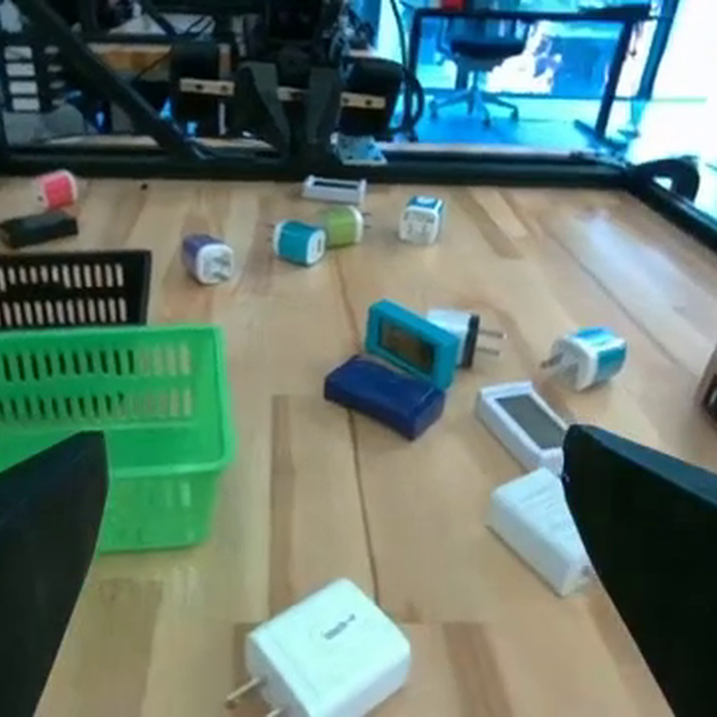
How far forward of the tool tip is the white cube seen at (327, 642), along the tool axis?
about 7.6 cm
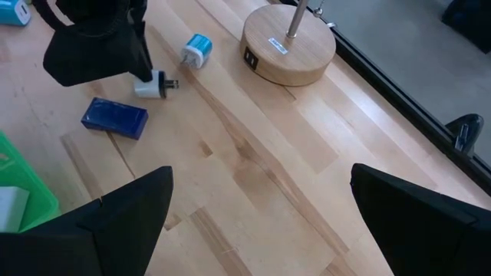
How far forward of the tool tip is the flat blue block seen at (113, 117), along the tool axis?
about 17.2 cm
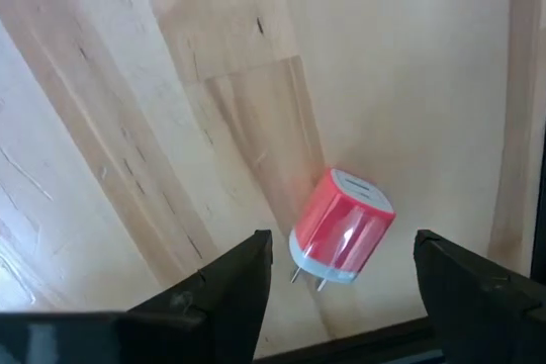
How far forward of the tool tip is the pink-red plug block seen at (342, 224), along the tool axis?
about 1.2 cm
